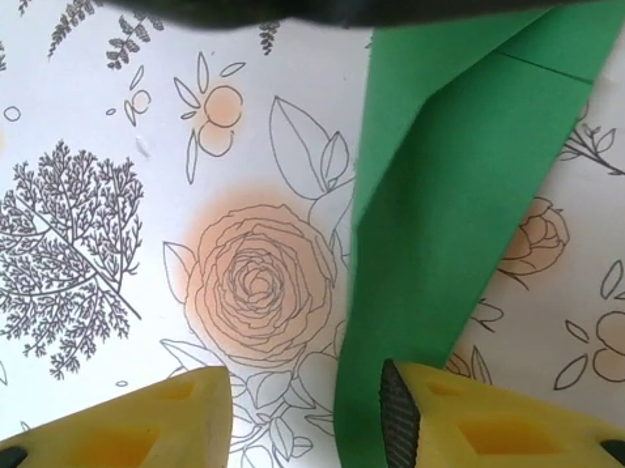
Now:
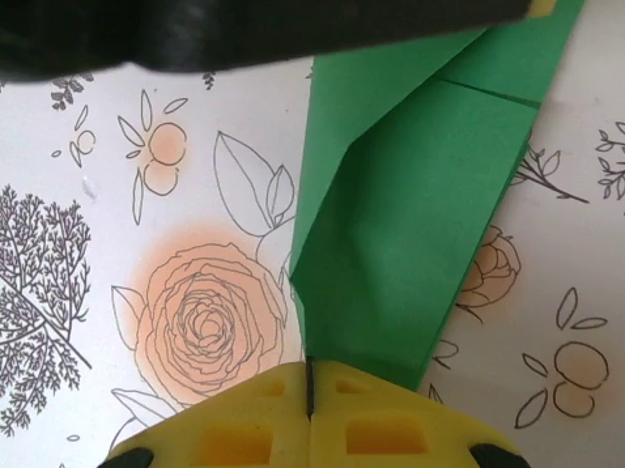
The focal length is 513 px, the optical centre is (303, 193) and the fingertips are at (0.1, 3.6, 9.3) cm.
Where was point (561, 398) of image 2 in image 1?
[600, 363]
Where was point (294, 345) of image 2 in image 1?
[342, 304]
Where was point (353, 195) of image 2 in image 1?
[409, 163]
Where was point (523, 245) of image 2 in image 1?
[573, 217]
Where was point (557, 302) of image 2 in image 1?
[603, 273]
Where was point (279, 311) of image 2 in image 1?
[329, 271]
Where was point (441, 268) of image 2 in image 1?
[491, 236]
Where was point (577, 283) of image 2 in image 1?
[623, 256]
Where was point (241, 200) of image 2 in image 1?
[295, 164]
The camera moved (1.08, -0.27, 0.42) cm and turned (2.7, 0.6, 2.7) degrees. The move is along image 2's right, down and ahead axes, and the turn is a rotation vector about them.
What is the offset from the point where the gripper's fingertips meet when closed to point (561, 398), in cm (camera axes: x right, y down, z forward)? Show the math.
In image 1: (600, 363)
Lens distortion: small
Without the rotation = (600, 363) rotated by (-2.7, -0.6, -2.7) degrees = (606, 375)
Parallax in x = 606 - 561 = 45 px
Pixels from centre = 606 - 303 = 303 px
Depth = (focal length * move right - pixels from centre * move ahead) / parallax = (513 * 1.08 - 303 * 0.42) / 45 = (554.04 - 127.26) / 45 = 426.78 / 45 = 9.5 cm
Right of the camera = (x - centre x) * depth / focal length = (561 - 303) * 9.5 / 513 = 4.8 cm
Down from the camera = (y - centre y) * depth / focal length = (398 - 193) * 9.5 / 513 = 3.8 cm
Offset = (right, down, depth) - fingertips = (4.8, 3.8, 9.5) - (0.1, 3.6, 9.3) = (4.7, 0.2, 0.2) cm
Between the fingers? maybe
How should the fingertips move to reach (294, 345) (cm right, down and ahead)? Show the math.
In image 1: (342, 304)
Lens distortion: small
Without the rotation = (342, 304) rotated by (-2.7, -0.6, -2.7) degrees = (343, 328)
Parallax in x = 343 - 294 = 49 px
Pixels from centre = 343 - 303 = 40 px
Depth = (focal length * move right - pixels from centre * move ahead) / parallax = (513 * 1.08 - 40 * 0.42) / 49 = (554.04 - 16.8) / 49 = 537.24 / 49 = 11.0 cm
Right of the camera = (x - centre x) * depth / focal length = (294 - 303) * 11.0 / 513 = -0.2 cm
Down from the camera = (y - centre y) * depth / focal length = (345 - 193) * 11.0 / 513 = 3.3 cm
Offset = (right, down, depth) - fingertips = (-0.2, 3.3, 11.0) - (0.1, 3.6, 9.3) = (-0.3, -0.3, 1.7) cm
Between the fingers? no
